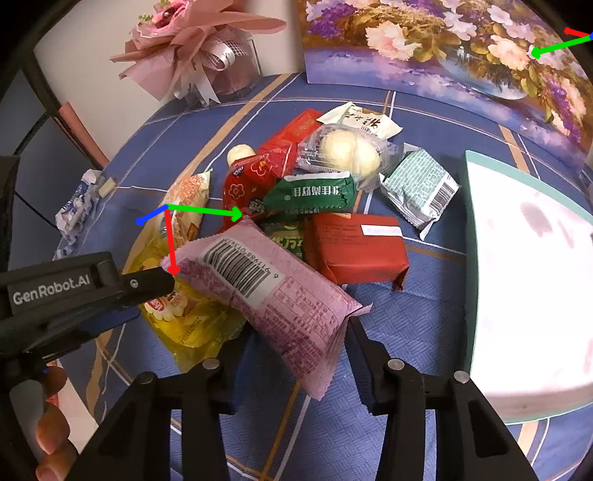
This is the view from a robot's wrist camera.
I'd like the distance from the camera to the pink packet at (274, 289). 10.1 centimetres
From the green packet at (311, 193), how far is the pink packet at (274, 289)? 6.1 centimetres
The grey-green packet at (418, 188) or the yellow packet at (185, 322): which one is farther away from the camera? the grey-green packet
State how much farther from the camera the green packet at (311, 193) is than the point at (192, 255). 2.2 centimetres
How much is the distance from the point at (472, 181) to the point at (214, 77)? 41.9 centimetres
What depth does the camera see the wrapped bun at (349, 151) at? 17.2 centimetres
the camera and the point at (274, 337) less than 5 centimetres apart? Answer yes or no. no
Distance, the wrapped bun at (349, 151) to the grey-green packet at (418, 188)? 6.5 centimetres
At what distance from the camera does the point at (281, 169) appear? 15.2 centimetres
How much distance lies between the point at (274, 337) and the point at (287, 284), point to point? 2.5 centimetres
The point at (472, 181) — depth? 17.4 centimetres
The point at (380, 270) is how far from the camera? 12.9 centimetres
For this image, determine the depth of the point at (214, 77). 28.2 centimetres
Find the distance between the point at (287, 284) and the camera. 10.2 centimetres
